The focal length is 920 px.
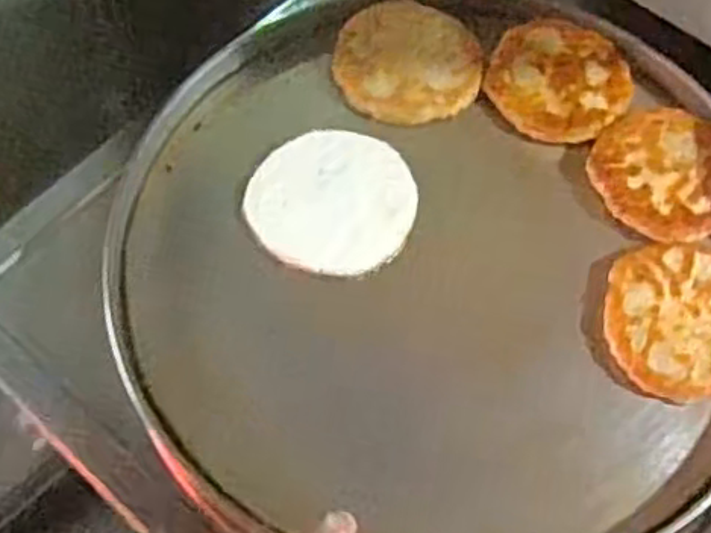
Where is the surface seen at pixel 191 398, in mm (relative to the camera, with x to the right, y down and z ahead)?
(-114, 93, 645)

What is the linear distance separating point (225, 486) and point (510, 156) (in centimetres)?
35.5

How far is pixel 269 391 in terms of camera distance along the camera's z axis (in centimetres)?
66.0

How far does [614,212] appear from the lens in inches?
29.33

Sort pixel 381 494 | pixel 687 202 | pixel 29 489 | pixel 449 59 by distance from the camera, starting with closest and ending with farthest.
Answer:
1. pixel 381 494
2. pixel 687 202
3. pixel 449 59
4. pixel 29 489

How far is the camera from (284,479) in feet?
2.105

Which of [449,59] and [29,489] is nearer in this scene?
[449,59]

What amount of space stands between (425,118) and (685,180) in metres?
0.222

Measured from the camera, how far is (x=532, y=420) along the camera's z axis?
66.9 cm

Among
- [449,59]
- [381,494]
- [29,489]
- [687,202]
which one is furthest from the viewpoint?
[29,489]

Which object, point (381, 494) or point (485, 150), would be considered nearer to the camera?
point (381, 494)

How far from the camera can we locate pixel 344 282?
2.349 feet

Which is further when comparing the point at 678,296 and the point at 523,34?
the point at 523,34

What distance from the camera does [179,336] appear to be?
2.145ft

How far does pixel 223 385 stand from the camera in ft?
2.140

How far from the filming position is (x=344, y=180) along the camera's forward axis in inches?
29.81

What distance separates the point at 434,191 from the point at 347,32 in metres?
0.175

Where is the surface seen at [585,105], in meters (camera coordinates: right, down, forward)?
(0.196, -0.137, 0.780)

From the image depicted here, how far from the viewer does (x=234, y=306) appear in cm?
67.7

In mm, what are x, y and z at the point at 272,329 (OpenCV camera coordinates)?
(-61, 46, 677)

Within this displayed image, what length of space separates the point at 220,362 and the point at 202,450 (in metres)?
0.063

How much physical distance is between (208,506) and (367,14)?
17.91 inches

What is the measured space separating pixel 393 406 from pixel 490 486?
0.294 ft
